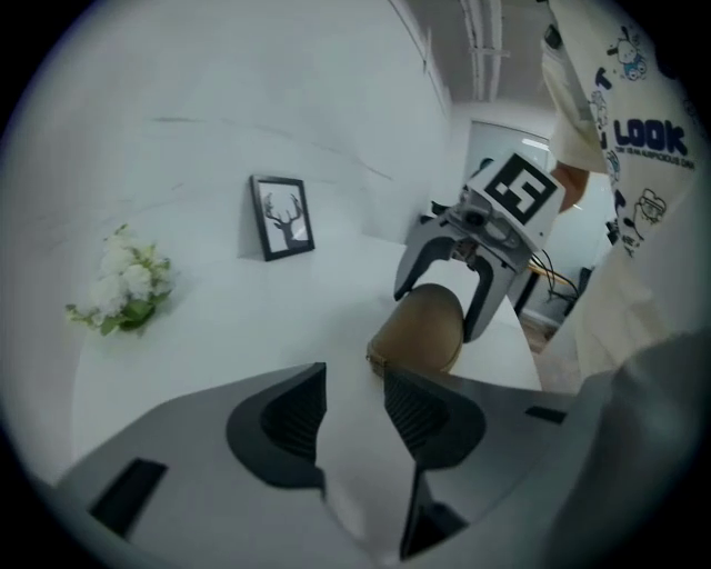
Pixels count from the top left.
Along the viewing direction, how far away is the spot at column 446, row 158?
1670 millimetres
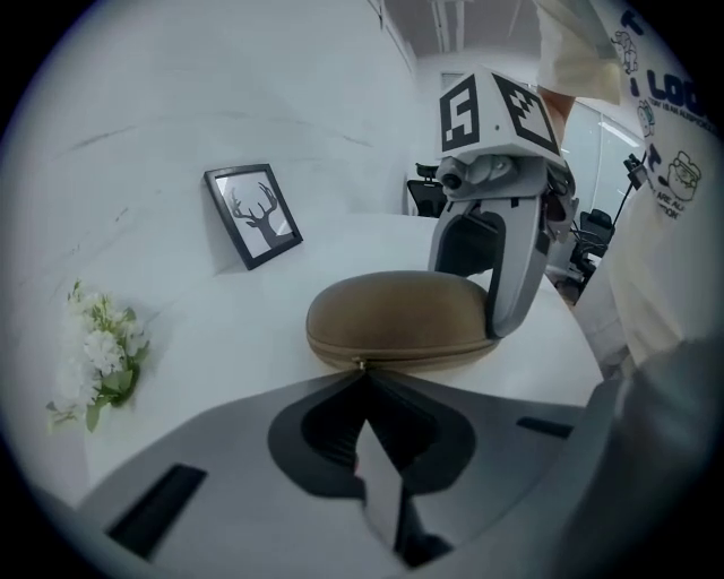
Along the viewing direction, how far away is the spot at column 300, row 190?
432 millimetres
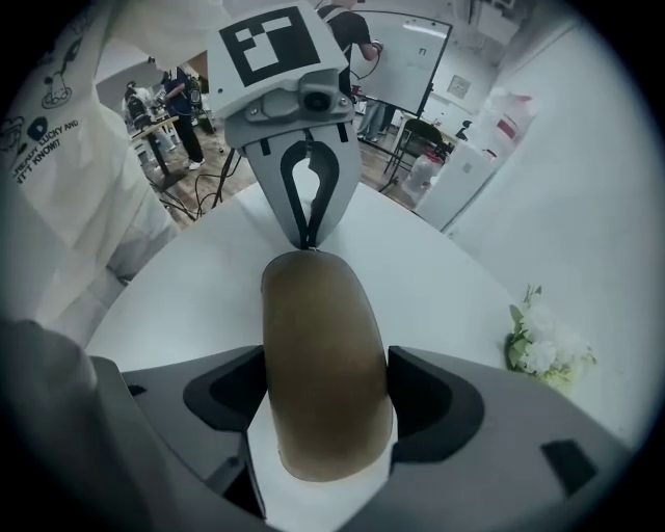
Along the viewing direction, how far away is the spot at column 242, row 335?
120 millimetres
